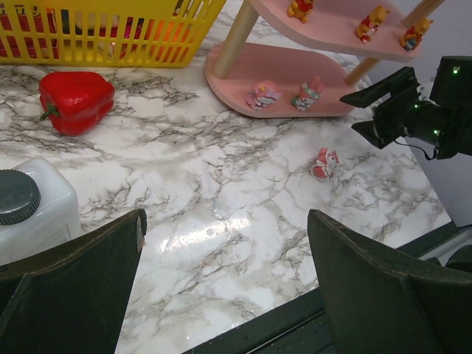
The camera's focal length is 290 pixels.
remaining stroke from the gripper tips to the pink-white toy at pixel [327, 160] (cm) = 30
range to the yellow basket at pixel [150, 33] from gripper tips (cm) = 39
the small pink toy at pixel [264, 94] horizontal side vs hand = right
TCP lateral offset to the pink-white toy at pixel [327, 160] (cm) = right 18
